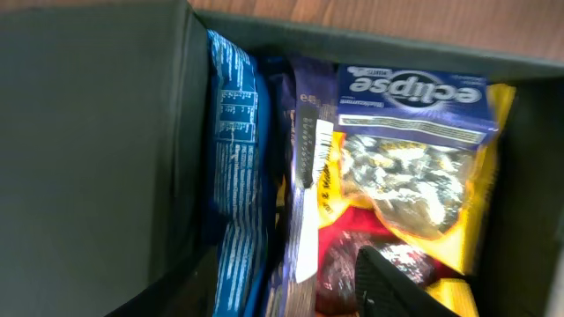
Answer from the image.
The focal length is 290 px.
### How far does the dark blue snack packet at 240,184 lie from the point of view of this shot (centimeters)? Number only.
13.9

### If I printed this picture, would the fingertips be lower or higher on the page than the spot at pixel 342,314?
higher

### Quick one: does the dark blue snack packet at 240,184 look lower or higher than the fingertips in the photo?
higher

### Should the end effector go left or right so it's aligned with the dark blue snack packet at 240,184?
left

